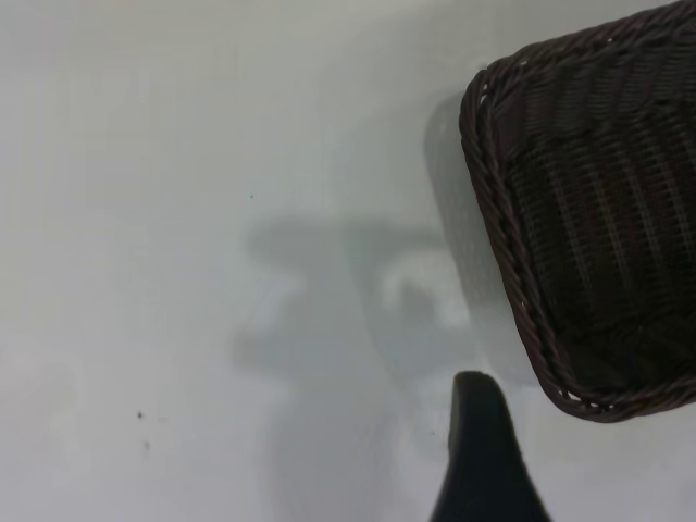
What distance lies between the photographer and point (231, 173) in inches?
17.72

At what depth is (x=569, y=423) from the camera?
447mm

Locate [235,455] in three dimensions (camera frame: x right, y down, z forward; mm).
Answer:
(-80, 124, 446)

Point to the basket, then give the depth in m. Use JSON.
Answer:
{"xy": [586, 197], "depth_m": 0.441}

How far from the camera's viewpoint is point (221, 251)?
44.9 centimetres

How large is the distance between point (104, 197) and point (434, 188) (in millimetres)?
221

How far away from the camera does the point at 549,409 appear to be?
44.7 centimetres

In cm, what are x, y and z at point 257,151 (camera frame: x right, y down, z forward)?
(-6.6, -7.9, 45.0)

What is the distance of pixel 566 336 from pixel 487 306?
0.053 metres

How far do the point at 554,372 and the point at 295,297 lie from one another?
17.9 centimetres

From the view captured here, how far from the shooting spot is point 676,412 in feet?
1.469

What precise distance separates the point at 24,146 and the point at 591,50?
359 millimetres

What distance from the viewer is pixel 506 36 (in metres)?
0.452

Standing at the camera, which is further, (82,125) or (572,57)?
(82,125)

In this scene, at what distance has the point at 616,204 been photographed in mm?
441

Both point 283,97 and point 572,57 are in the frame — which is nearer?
point 572,57

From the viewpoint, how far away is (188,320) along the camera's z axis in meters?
0.448

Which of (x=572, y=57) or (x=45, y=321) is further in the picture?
(x=45, y=321)
